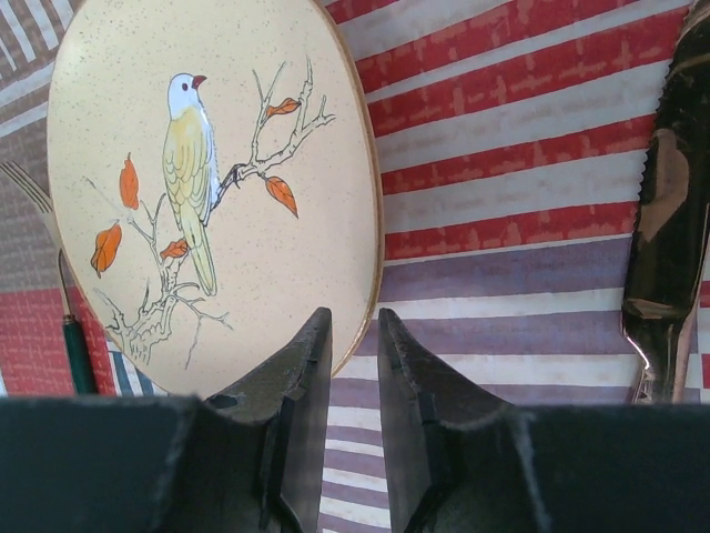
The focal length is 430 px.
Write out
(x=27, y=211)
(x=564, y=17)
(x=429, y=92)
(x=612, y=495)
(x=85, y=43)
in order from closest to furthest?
(x=612, y=495)
(x=564, y=17)
(x=429, y=92)
(x=85, y=43)
(x=27, y=211)

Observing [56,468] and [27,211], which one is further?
[27,211]

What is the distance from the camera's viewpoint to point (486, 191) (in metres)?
0.154

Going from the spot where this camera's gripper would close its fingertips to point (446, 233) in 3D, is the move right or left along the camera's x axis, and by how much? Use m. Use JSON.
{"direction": "right", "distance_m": 0.035}

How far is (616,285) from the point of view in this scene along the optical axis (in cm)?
14.1

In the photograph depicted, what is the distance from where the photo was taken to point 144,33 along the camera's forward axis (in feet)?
0.633

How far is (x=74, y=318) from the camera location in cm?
29.6

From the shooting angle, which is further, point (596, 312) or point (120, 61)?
point (120, 61)

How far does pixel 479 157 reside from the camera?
0.500 feet

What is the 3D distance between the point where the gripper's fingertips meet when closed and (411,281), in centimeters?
3.6

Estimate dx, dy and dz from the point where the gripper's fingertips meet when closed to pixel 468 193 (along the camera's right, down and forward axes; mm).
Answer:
(42, -43, 7)

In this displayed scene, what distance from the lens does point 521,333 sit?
0.159 m

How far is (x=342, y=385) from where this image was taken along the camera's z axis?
0.202 meters

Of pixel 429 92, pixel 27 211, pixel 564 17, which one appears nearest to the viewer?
pixel 564 17

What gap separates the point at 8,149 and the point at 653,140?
37.0 centimetres

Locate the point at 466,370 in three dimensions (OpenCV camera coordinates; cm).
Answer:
(4.3, 4.1, 17.2)

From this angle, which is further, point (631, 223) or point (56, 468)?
point (631, 223)

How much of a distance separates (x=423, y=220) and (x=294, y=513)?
118mm

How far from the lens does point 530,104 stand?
0.141 metres

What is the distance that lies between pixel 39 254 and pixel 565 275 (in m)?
0.336

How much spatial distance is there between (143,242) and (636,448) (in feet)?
0.803

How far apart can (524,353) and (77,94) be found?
24.3 centimetres

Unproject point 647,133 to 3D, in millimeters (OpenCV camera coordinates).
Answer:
(87, -40, 129)

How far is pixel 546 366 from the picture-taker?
15.7cm

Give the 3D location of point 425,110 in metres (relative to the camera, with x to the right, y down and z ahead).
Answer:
(0.024, -0.057, 0.158)

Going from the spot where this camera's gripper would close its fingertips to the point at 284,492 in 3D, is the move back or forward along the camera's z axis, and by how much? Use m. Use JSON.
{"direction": "back", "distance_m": 0.089}

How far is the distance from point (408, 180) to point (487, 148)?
3.1cm
